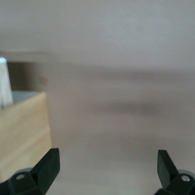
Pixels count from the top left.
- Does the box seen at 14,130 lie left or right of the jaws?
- left
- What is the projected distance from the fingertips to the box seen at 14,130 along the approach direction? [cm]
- roughly 21.1 centimeters
